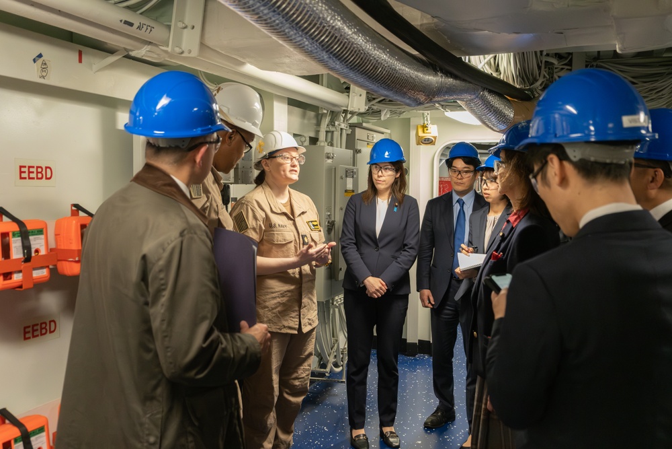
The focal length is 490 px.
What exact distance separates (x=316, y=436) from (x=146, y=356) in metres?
2.11

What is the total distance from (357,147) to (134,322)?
10.7 ft

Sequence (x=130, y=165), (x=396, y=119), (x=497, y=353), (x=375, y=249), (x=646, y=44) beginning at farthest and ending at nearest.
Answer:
(x=396, y=119)
(x=375, y=249)
(x=130, y=165)
(x=646, y=44)
(x=497, y=353)

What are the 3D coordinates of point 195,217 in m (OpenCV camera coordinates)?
(-0.36, -0.02, 1.25)

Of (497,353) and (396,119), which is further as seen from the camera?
(396,119)

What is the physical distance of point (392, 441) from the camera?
289 centimetres

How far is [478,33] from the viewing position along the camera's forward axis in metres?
2.13

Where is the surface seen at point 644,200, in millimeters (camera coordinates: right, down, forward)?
(937, -71, 1487)

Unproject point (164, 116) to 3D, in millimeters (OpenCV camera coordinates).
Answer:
(-441, -276, 1260)

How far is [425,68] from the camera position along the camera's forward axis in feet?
6.94

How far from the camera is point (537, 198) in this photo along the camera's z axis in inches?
68.0

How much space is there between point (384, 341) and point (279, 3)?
2.15 metres

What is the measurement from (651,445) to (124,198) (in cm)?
128

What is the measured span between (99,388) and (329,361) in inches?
107

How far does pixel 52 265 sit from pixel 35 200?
0.96 feet

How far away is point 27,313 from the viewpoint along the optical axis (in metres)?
2.13

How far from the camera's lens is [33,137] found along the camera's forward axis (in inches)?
83.0

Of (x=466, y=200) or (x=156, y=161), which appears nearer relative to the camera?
(x=156, y=161)

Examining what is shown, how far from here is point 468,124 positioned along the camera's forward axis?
4590 millimetres

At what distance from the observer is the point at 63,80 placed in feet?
6.97

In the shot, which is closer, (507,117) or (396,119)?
(507,117)

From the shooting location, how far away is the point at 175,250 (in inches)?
45.3

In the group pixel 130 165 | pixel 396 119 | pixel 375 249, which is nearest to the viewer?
pixel 130 165
